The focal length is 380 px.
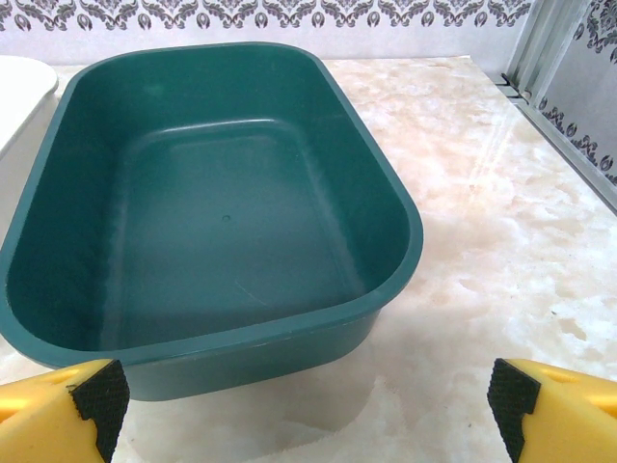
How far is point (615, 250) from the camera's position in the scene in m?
0.24

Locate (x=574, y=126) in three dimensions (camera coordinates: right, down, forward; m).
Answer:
(0.280, -0.115, 0.395)

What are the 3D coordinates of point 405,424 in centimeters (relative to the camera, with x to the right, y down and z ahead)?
(4.2, 8.2, 16.4)

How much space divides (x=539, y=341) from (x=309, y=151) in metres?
0.19

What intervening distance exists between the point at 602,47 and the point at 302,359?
1.376 ft

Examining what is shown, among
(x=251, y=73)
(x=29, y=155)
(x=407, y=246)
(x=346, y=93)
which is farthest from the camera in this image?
(x=346, y=93)

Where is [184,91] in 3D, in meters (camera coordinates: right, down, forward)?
(-0.096, -0.112, 0.292)

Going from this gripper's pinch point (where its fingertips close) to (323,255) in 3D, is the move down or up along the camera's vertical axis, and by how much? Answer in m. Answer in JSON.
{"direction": "up", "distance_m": 0.024}

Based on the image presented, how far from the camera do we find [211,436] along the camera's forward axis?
0.523 feet

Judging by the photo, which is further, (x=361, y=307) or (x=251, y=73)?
(x=251, y=73)

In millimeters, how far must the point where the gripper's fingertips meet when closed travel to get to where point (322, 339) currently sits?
48

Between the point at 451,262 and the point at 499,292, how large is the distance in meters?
0.03

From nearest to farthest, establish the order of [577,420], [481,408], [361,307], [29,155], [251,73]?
[577,420], [361,307], [481,408], [29,155], [251,73]

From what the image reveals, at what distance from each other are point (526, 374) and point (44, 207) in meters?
0.19

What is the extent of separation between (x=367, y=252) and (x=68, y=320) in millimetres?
145

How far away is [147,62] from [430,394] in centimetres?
28.1

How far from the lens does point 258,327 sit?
0.398 feet

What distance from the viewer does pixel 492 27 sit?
1.374 feet

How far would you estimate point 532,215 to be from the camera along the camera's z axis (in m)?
0.26

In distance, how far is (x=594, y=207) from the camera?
0.27 metres

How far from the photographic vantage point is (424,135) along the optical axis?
0.32 m

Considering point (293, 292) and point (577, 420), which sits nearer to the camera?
point (577, 420)

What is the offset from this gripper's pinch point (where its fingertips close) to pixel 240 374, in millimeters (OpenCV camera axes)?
(-28, 21, 59)

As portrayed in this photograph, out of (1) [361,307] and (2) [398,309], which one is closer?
(1) [361,307]

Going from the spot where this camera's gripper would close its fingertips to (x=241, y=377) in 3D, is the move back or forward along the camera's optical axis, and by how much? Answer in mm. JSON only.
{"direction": "forward", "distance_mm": 62}

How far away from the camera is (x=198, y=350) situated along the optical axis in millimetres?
115

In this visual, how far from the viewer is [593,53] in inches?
14.60
